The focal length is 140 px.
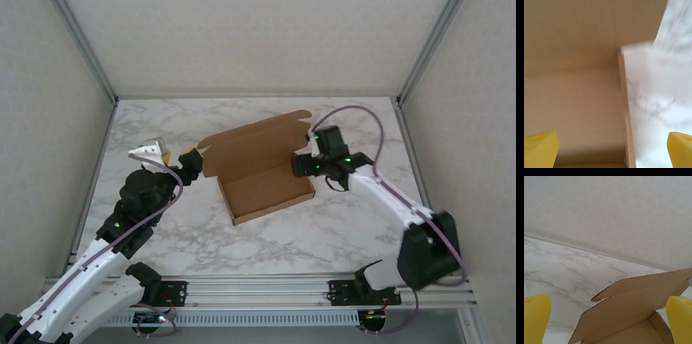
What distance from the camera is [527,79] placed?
26.1cm

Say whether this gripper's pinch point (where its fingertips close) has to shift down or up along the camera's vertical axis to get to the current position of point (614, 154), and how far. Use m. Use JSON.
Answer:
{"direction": "down", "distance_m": 0.073}

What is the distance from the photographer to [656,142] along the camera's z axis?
0.684 ft

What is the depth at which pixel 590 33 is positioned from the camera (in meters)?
0.157

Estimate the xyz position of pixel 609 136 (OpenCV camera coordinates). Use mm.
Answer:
(3, 84, 219)

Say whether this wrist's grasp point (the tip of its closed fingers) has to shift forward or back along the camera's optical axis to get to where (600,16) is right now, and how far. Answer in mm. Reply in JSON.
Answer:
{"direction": "forward", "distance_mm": 38}

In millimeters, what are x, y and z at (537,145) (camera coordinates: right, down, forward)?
(-36, 32, 71)

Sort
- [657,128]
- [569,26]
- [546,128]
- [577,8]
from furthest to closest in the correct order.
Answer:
[546,128] > [657,128] > [569,26] > [577,8]

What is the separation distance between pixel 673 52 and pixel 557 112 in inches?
8.94

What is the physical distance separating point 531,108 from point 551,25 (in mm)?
168

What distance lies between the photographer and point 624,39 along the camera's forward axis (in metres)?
0.172

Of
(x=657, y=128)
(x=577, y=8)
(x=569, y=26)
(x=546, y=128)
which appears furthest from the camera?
(x=546, y=128)

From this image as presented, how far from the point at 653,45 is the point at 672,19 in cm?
6.2

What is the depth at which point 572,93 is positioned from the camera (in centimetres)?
24.3

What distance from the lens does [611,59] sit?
226 millimetres

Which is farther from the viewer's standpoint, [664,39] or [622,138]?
[664,39]

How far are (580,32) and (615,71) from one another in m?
0.104

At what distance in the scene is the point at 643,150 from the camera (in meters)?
0.209

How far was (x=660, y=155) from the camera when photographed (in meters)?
0.204

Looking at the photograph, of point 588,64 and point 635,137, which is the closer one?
point 635,137

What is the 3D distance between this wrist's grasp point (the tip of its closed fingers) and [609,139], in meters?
0.136

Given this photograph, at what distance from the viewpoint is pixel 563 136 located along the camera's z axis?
0.752ft

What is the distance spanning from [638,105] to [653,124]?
3.8cm

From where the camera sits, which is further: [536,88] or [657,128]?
[536,88]

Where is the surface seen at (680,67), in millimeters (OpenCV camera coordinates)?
(122, -28, 227)

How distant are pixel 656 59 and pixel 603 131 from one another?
0.150 m

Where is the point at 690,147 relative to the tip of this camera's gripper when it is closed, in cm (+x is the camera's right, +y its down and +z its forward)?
(3.8, -0.5, -2.6)
